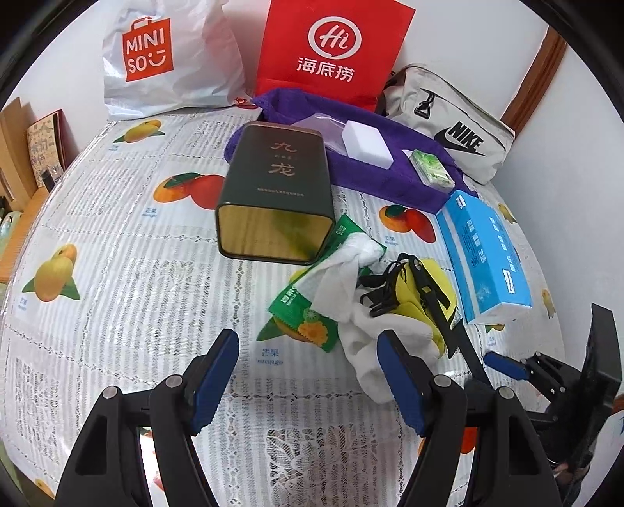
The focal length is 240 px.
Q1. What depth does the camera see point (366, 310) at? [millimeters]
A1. 157

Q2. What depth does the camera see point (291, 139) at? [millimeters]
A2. 187

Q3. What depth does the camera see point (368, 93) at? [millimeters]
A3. 335

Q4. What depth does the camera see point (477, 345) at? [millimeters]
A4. 202

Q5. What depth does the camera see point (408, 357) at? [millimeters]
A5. 88

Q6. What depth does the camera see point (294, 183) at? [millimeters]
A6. 157

